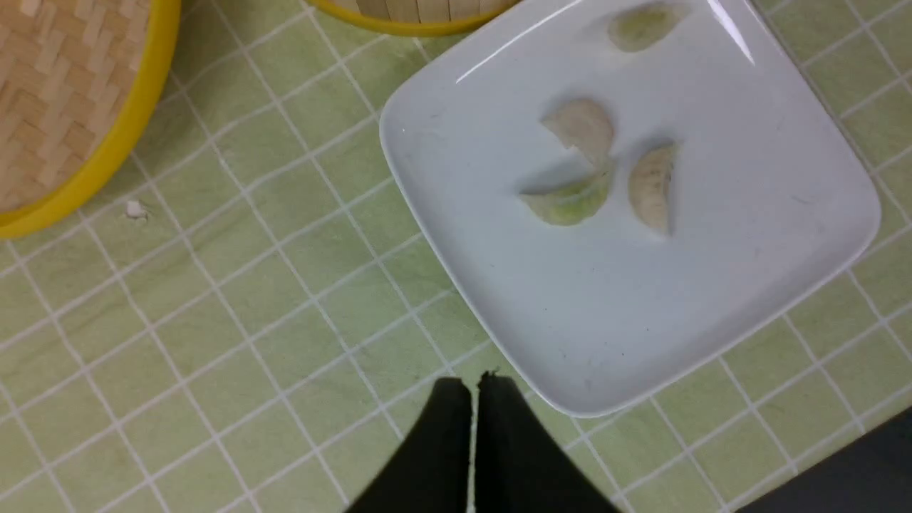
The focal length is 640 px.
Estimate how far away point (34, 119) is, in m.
0.379
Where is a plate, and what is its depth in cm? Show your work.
Pixel: (609, 305)
Edges: (457, 287), (791, 63)
Size in pixels = √((791 − 457)² + (287 − 63)²) = 402 px
Real size ≈ 23.9 cm
Distance = focal length × real size / size in pixels = 640 × 23.9 / 402 = 38.0 cm
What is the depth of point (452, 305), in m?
0.394
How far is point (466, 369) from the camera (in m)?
0.392
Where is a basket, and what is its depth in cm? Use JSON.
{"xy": [87, 48], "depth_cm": 36.9}
